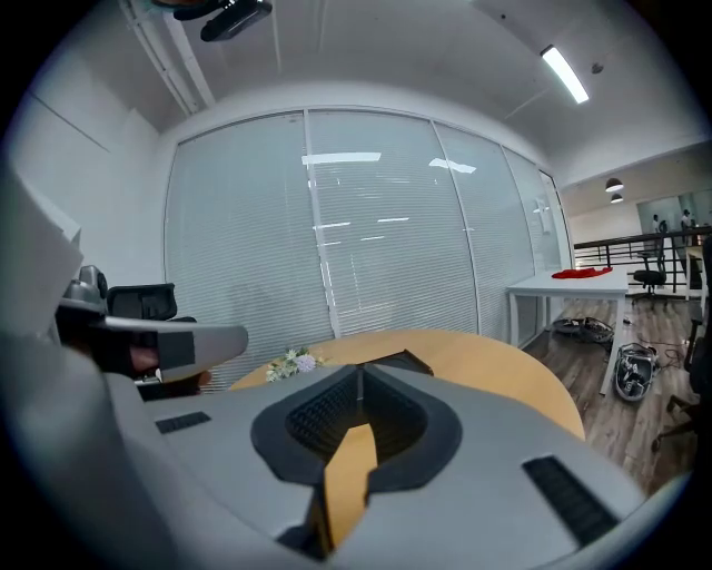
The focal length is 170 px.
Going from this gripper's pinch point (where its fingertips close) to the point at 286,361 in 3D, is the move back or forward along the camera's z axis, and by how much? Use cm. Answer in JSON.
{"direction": "forward", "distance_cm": 37.3}

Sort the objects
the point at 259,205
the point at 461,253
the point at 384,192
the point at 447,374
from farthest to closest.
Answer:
the point at 461,253, the point at 384,192, the point at 259,205, the point at 447,374

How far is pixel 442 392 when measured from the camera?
0.068 meters

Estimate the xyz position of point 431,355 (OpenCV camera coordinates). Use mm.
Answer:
(245, 245, 527)

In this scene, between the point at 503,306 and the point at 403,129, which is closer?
the point at 403,129

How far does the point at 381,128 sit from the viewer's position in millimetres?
1013

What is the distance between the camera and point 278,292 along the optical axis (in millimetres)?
884

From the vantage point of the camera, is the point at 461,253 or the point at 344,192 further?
the point at 461,253

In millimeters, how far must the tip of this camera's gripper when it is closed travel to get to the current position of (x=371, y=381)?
20

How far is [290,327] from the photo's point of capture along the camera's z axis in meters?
0.896

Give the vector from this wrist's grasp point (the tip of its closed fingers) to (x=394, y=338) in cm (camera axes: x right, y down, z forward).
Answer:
(16.9, 20.0, 64.3)

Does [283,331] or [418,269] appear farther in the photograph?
[418,269]

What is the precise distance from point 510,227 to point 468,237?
0.667 m

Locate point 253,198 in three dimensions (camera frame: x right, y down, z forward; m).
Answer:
(-0.633, -0.510, 0.843)

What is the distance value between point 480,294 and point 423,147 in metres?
1.262

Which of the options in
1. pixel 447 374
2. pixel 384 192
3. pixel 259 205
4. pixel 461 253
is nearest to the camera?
pixel 447 374

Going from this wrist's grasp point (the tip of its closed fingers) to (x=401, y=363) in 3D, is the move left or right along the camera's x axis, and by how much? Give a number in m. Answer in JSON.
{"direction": "right", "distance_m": 0.113}

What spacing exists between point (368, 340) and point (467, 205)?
50.55 inches

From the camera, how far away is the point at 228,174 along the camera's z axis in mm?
798

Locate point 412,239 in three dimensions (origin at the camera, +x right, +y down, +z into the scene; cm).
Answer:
(34.2, -28.8, 104.6)

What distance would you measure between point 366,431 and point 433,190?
54.26 inches

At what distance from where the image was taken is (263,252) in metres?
0.863

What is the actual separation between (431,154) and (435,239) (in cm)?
74.2

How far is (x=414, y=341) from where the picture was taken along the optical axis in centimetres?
67.8

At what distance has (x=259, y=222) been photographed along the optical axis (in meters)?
0.856

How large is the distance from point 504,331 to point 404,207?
1439 mm

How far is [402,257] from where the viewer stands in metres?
1.032
